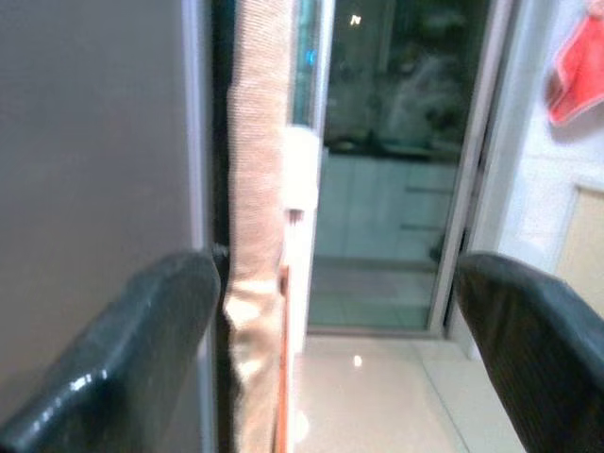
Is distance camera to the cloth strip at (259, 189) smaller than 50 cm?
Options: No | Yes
Yes
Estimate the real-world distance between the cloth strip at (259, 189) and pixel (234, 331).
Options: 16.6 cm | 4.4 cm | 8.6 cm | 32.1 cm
8.6 cm
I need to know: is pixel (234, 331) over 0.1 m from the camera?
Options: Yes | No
Yes
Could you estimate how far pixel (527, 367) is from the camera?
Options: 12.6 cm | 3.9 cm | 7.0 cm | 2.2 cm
7.0 cm
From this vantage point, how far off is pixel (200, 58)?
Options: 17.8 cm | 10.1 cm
17.8 cm
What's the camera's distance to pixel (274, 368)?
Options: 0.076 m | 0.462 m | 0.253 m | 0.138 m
0.253 m
